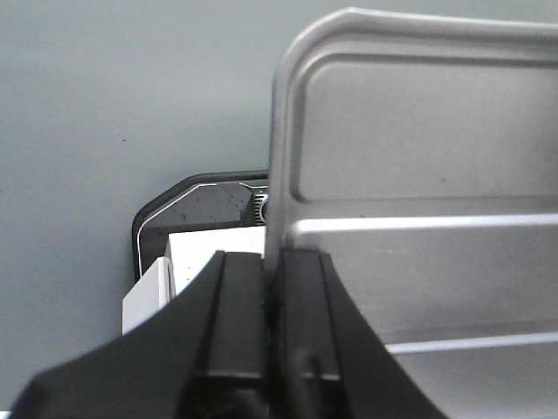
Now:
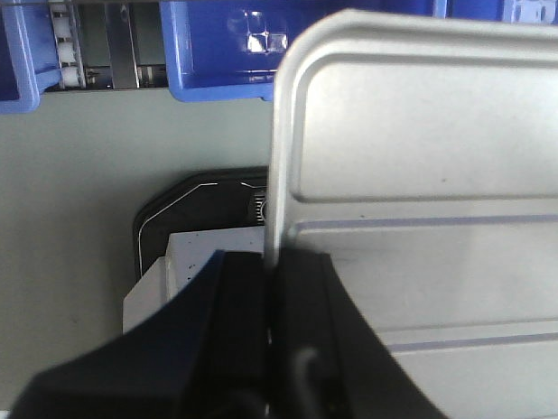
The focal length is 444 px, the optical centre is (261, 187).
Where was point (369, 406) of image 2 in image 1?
on the gripper
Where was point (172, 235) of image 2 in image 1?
[171, 235]
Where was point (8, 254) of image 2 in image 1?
[8, 255]
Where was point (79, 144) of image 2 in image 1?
[78, 145]
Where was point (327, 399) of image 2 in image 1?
on the gripper
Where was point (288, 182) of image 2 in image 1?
moved
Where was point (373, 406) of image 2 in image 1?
on the gripper
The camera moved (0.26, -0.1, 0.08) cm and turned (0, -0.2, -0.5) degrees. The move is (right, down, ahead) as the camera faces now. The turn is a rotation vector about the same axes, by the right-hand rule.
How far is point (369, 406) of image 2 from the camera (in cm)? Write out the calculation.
Match in image 1: it moves with the camera, so can't triangulate
Depth ≈ 6.4 cm
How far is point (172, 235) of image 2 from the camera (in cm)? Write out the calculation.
Match in image 1: (171, 235)
Lens distortion: small
Corrected for the turn = (171, 235) rotated by (0, 0.2, 0.5) degrees = (172, 234)
Disparity in y = 234 - 235 = -1 px, too small to triangulate
Depth ≈ 93.7 cm
